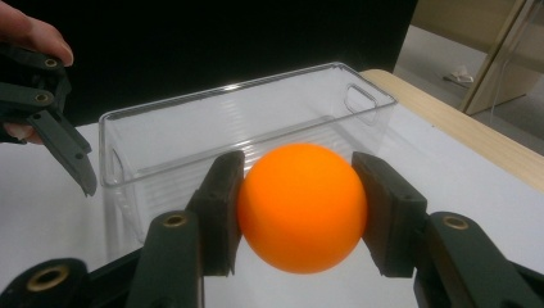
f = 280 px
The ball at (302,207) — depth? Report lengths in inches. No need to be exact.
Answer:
3in.
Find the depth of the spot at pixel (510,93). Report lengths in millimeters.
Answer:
1615mm.
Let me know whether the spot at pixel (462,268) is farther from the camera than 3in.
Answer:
No.
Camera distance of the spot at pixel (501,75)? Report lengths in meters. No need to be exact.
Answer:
1.44m.
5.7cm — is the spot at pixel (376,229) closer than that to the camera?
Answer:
No.
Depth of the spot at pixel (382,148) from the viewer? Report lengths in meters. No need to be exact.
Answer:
0.32m.
